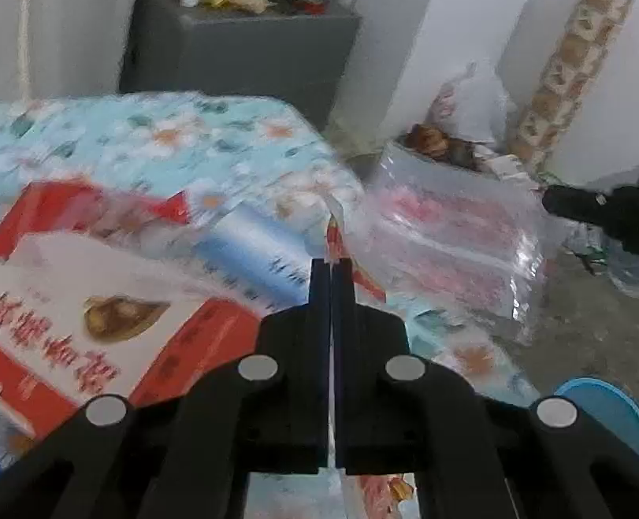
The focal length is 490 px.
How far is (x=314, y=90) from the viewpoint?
4.363 ft

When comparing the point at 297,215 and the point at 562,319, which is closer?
the point at 297,215

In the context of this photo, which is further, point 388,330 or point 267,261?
point 267,261

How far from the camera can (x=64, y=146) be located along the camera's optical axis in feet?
1.330

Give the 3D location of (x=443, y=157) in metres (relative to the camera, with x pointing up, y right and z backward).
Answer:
(0.293, 0.363, -1.370)

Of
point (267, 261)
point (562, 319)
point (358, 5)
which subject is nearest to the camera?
point (267, 261)

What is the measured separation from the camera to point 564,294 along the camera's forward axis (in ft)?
4.194

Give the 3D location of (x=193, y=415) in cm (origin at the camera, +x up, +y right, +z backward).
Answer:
(-2.5, -1.9, -7.1)

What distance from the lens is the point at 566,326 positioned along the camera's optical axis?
46.74 inches

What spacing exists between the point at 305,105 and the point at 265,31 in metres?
0.339

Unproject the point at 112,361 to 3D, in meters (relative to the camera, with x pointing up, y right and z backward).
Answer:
(-0.060, -0.111, -0.245)

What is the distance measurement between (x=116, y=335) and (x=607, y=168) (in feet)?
5.655

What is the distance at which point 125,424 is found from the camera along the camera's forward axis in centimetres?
6.8

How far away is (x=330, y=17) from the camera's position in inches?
45.37

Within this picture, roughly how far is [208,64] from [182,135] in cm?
62.8

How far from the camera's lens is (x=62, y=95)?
106.1 centimetres

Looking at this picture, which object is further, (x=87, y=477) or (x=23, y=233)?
(x=23, y=233)

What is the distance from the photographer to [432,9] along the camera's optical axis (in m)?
1.227

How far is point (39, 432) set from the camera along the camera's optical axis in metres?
0.214

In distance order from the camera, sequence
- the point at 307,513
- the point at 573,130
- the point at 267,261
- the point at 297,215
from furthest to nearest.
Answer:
1. the point at 573,130
2. the point at 297,215
3. the point at 267,261
4. the point at 307,513

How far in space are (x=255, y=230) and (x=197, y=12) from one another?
2.675 ft

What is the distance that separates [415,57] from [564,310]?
86.1 centimetres

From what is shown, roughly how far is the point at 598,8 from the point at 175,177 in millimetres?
1391
